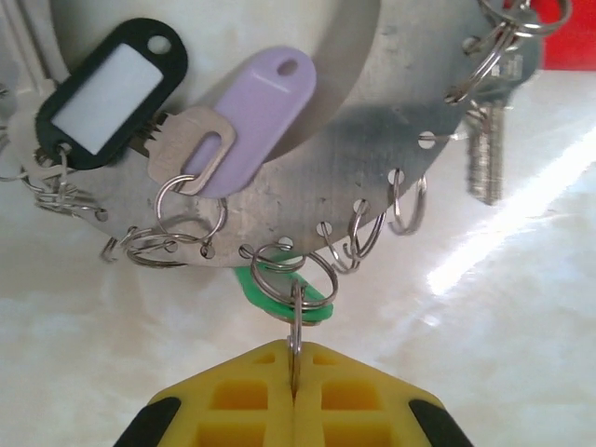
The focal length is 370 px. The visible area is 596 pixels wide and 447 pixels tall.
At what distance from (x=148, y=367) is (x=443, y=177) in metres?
0.133

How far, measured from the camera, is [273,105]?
0.331 ft

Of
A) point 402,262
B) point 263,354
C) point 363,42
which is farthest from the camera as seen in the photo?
point 402,262

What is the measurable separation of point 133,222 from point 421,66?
0.087m

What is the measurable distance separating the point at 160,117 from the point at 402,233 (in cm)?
8.3

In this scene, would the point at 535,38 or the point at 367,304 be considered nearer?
the point at 535,38

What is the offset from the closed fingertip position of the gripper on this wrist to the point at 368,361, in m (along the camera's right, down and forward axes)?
(0.028, 0.017, 0.045)

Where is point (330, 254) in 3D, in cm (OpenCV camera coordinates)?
(1.3, 1.0, 12.5)

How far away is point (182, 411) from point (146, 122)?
0.078m

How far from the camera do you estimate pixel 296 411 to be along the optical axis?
0.061 m

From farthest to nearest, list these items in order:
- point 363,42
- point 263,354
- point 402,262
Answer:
point 402,262 → point 363,42 → point 263,354

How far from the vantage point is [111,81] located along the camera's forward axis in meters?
0.101

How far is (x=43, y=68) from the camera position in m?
0.107

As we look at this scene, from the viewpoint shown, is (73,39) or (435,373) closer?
(73,39)

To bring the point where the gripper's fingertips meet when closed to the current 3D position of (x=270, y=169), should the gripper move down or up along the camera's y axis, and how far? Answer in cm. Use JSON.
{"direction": "up", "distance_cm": 4.9}

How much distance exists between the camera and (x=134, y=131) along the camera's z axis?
0.334 feet

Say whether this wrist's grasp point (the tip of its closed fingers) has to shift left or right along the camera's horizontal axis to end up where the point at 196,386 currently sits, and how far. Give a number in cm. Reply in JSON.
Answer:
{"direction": "left", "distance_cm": 1.9}

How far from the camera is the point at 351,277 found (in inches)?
5.02

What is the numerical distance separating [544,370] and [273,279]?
4.32 inches

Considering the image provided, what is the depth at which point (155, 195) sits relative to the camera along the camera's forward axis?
0.333 ft

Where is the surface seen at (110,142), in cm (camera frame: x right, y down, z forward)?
(-5.0, -2.3, 10.0)

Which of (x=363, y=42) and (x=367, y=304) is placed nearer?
(x=363, y=42)

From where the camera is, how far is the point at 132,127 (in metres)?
0.101

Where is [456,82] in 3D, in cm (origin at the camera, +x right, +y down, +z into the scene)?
(4.1, -3.6, 9.0)

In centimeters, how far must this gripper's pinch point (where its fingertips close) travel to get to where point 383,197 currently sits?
4.8

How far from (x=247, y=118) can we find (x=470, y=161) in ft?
0.224

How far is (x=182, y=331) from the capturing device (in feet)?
0.464
